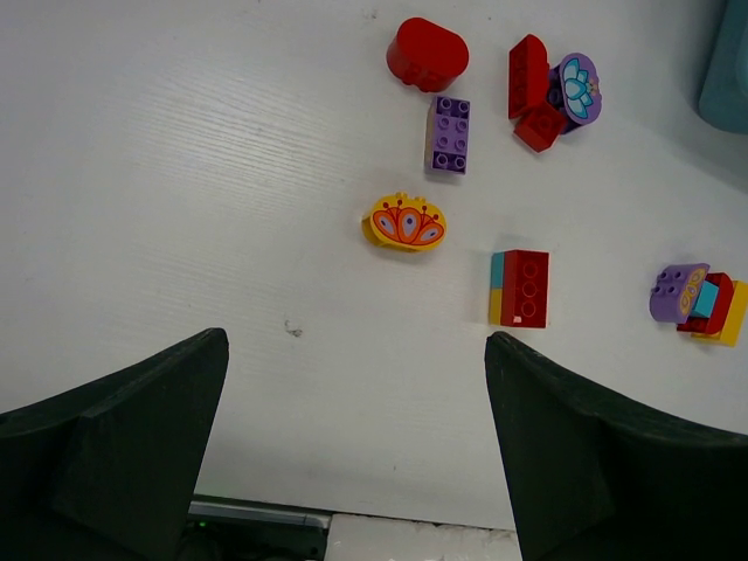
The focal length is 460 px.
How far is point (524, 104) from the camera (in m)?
0.388
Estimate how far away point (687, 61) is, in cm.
46.0
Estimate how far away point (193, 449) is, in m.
0.121
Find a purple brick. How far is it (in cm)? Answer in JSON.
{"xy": [679, 283], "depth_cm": 42.5}
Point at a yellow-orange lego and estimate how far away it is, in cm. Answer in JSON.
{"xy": [401, 222], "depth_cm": 35.5}
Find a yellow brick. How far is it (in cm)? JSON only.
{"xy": [728, 336], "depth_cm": 43.5}
